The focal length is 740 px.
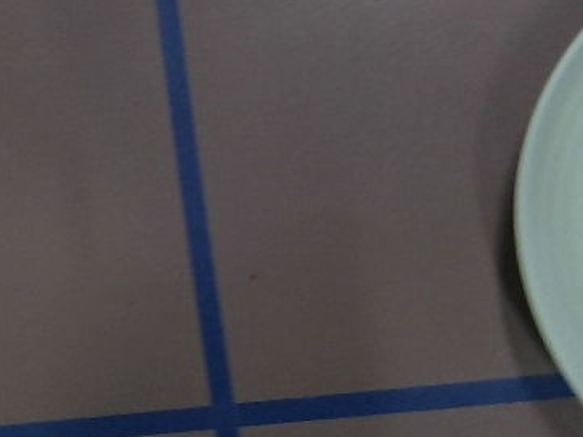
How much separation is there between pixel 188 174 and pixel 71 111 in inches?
2.35

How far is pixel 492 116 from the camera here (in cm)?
31.1

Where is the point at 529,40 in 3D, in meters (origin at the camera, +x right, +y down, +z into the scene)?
(0.096, -0.072, 0.314)

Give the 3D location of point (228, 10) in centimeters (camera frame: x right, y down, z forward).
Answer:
(-2.7, -9.0, 32.0)

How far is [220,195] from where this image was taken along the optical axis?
31.5 cm

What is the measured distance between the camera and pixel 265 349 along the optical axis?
0.311 metres

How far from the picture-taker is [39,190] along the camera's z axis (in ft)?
1.040

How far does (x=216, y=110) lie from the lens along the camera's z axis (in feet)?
1.041

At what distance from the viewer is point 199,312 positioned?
313 millimetres

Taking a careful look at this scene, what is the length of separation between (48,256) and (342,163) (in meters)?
0.133

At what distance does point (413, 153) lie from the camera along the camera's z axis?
0.312 meters

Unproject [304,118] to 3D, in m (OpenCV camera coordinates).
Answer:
(0.005, -0.042, 0.315)

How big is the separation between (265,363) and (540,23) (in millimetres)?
179

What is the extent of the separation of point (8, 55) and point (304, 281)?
16.5cm

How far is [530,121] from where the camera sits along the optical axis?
309 millimetres

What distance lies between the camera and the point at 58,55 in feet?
1.051

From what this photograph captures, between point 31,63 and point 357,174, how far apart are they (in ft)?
0.498

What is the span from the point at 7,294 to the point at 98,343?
0.046 m
